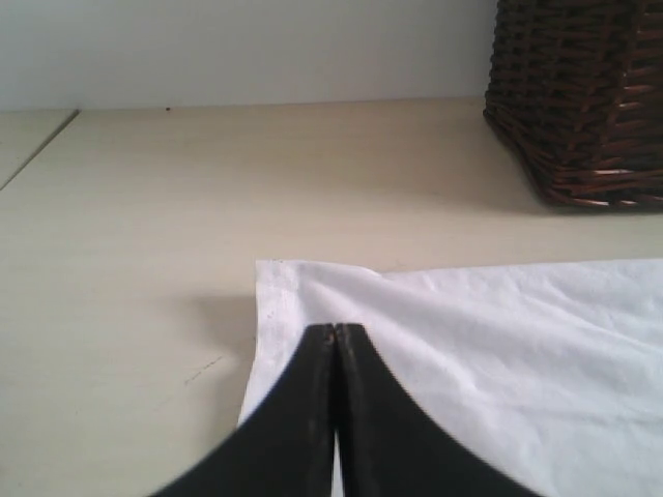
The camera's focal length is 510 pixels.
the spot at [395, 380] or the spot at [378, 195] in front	spot at [395, 380]
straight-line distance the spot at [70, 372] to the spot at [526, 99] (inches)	17.1
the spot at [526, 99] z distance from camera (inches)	18.9
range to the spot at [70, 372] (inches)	12.7
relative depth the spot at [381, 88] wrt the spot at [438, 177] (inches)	6.0
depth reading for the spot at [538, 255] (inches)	15.6
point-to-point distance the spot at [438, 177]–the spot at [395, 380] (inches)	16.7
